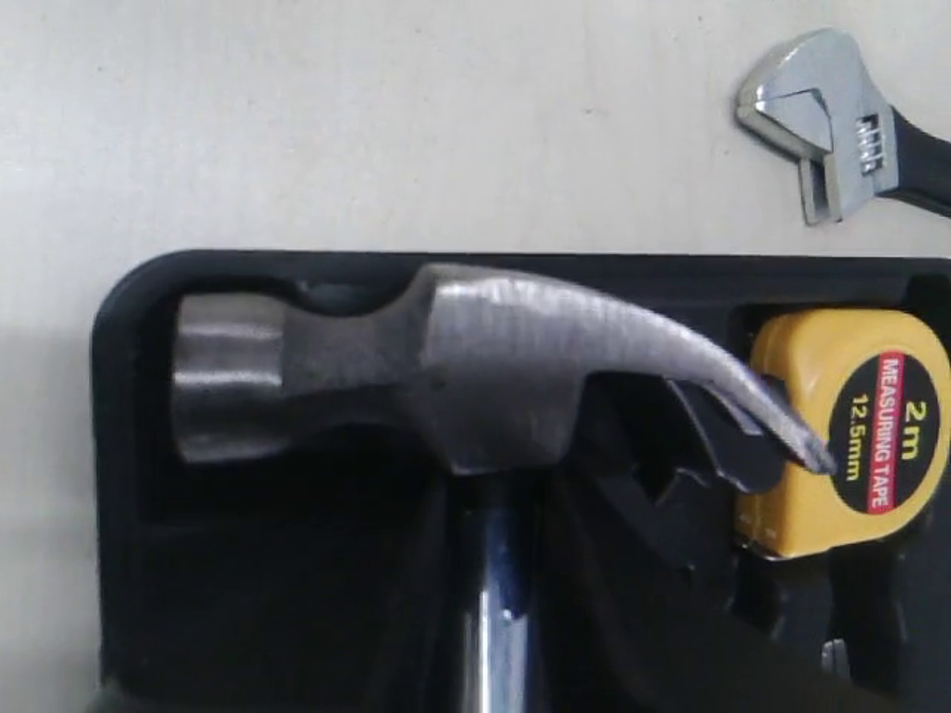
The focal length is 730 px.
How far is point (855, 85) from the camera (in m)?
0.211
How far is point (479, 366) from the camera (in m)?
0.093
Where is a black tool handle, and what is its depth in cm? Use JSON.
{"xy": [923, 155], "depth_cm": 22.9}
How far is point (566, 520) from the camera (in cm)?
9.4
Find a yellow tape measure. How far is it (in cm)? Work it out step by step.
Location: (864, 372)
Edge pixels: (835, 545), (860, 309)
Span in pixels = √((860 - 835)² + (545 - 309)²) = 237 px
Physical span ≈ 5.5 cm
Distance = focal length · physical span / span in pixels = 730 · 5.5 / 237 = 16.9 cm
